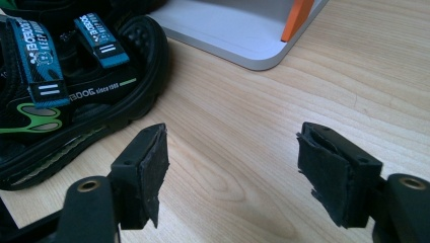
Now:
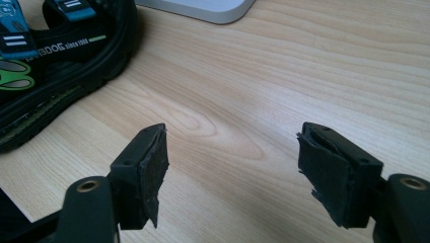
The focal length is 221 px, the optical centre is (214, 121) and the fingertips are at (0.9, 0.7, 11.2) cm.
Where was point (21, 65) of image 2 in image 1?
[51, 110]
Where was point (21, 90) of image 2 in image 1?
[49, 132]
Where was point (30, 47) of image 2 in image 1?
[63, 95]
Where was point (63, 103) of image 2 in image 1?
[87, 142]
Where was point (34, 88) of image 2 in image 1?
[61, 129]
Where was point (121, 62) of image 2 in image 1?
[148, 104]
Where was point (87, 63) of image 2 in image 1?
[116, 105]
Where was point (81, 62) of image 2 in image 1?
[110, 104]
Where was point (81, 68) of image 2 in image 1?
[109, 110]
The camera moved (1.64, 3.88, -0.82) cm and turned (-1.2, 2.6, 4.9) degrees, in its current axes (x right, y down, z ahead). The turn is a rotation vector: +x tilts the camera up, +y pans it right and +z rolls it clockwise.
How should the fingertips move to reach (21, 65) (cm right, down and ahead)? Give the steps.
Same point in image 1: (51, 110)
Lens distortion: small
With the camera's turn undone = (51, 110) rotated by (1.2, -2.6, -4.9) degrees = (34, 120)
Parallax in y = 120 - 65 = 55 px
Pixels from centre = 120 - 121 = -1 px
Depth = (focal length · move down - pixels from centre · move ahead) / parallax = (221 · 3.88 - (-1) · (-0.82)) / 55 = (857.48 - 0.82) / 55 = 856.66 / 55 = 15.6 cm
Right of the camera = (x - centre x) · depth / focal length = (21 - 214) · 15.6 / 221 = -13.6 cm
Down from the camera = (y - centre y) · depth / focal length = (65 - 121) · 15.6 / 221 = -4.0 cm
Offset = (right, down, depth) - fingertips = (-13.6, -4.0, 15.6) - (0.9, 0.7, 11.2) = (-14.5, -4.7, 4.4) cm
Is that point where the fingertips would close? no
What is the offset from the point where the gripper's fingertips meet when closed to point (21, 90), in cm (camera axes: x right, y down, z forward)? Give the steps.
Same point in image 1: (49, 132)
Lens distortion: small
With the camera's turn undone = (49, 132) rotated by (1.2, -2.6, -4.9) degrees = (35, 143)
Parallax in y = 143 - 90 = 53 px
Pixels from centre = 143 - 121 = 22 px
Depth = (focal length · move down - pixels from centre · move ahead) / parallax = (221 · 3.88 - 22 · (-0.82)) / 53 = (857.48 - (-18.04)) / 53 = 875.52 / 53 = 16.5 cm
Right of the camera = (x - centre x) · depth / focal length = (21 - 214) · 16.5 / 221 = -14.4 cm
Down from the camera = (y - centre y) · depth / focal length = (90 - 121) · 16.5 / 221 = -2.3 cm
Offset = (right, down, depth) - fingertips = (-14.4, -2.3, 16.5) - (0.9, 0.7, 11.2) = (-15.3, -3.0, 5.3) cm
Is that point where the fingertips would close? no
